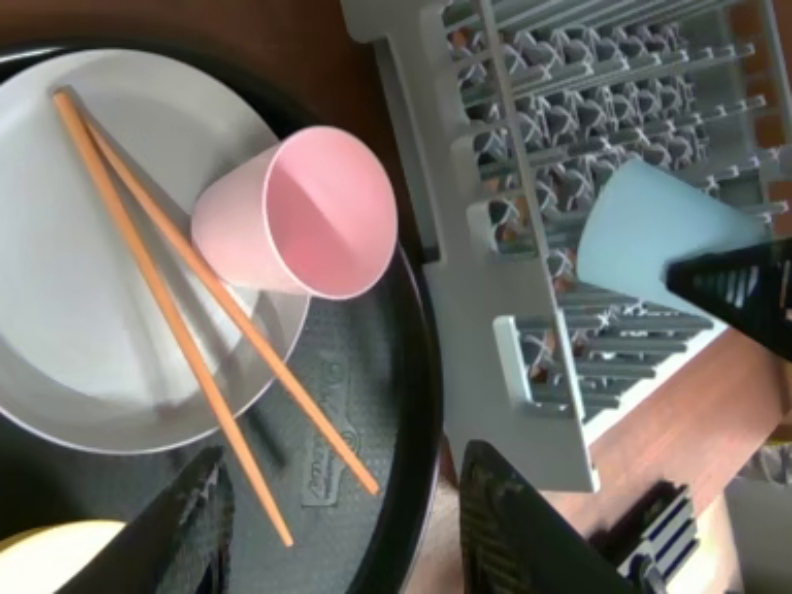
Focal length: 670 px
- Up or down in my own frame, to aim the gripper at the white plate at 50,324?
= down
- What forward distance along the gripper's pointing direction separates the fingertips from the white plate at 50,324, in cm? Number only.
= 18.1
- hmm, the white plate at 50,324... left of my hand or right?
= left
